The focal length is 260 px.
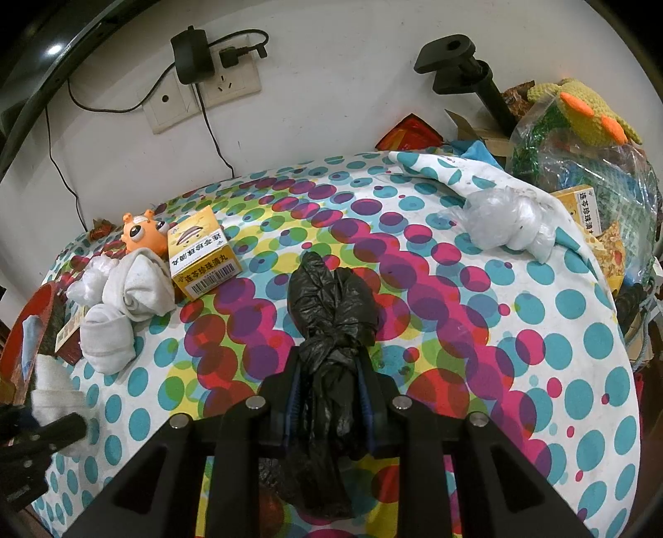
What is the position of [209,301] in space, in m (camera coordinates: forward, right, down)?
(0.179, -0.090, 0.012)

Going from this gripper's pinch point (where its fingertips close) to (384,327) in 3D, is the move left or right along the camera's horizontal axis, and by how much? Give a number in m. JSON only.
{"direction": "right", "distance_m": 0.031}

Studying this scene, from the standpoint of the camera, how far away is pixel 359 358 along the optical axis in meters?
0.100

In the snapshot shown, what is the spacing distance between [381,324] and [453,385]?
54 mm

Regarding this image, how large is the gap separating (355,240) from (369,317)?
3.48 inches

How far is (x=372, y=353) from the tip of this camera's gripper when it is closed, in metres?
0.023

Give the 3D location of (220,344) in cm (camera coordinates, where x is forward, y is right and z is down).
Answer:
(15.2, -6.9, 3.8)

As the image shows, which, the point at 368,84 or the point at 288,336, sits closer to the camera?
the point at 288,336

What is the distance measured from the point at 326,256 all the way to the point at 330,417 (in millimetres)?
125

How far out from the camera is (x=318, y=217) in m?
0.222

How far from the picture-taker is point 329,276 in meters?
0.128

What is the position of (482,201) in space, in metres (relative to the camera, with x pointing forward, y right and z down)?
(0.147, 0.108, -0.059)

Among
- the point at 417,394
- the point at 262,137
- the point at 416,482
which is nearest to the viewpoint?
the point at 416,482

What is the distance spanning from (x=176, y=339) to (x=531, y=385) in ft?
0.754

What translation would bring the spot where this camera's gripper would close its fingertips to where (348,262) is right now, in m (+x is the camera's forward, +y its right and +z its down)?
(0.049, 0.014, -0.053)

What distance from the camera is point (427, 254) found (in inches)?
6.70

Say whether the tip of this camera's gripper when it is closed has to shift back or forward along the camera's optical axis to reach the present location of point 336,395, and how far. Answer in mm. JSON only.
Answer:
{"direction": "back", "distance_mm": 40}

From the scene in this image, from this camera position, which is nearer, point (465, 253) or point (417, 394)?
point (417, 394)

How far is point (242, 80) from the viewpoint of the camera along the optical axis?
223mm

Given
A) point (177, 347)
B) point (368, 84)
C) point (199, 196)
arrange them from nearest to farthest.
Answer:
point (177, 347) → point (368, 84) → point (199, 196)

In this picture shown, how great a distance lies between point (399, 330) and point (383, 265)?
0.170 feet

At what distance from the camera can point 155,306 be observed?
0.152 metres

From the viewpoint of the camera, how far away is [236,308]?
17.0 centimetres

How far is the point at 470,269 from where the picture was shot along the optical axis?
155mm

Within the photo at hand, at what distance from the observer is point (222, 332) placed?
0.518 feet

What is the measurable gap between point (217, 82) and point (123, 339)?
303 mm

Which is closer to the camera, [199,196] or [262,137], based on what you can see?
[262,137]
